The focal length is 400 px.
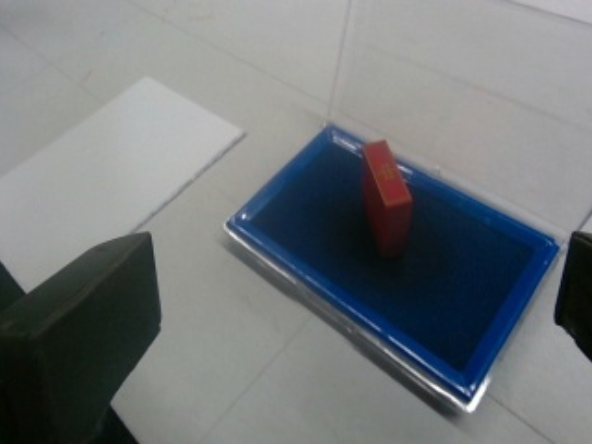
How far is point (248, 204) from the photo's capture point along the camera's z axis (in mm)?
205

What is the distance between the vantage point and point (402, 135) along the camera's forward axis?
23.4cm

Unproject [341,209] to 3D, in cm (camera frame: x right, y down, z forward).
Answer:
(2.3, -0.6, 19.6)

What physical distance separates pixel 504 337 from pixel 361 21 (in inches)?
6.41

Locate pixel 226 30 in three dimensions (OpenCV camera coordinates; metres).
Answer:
(-0.055, -0.153, 0.324)

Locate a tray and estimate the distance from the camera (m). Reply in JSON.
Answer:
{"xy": [483, 278], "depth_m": 0.167}

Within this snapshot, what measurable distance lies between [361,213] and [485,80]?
0.083 m

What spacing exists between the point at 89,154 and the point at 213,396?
0.180 meters

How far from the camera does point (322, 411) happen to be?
16.3 centimetres

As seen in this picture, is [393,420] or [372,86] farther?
[372,86]

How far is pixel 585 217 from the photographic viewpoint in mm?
186

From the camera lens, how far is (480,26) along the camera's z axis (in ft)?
0.542

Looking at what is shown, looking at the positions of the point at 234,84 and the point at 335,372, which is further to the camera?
the point at 234,84

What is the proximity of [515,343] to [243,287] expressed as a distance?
0.125 metres

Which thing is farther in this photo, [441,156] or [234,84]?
[234,84]

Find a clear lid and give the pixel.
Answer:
[500,102]

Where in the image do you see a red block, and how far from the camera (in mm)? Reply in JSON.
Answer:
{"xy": [387, 198], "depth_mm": 145}

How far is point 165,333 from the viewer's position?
191 mm

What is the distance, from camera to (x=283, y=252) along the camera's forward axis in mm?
187

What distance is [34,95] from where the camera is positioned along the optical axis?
312 mm
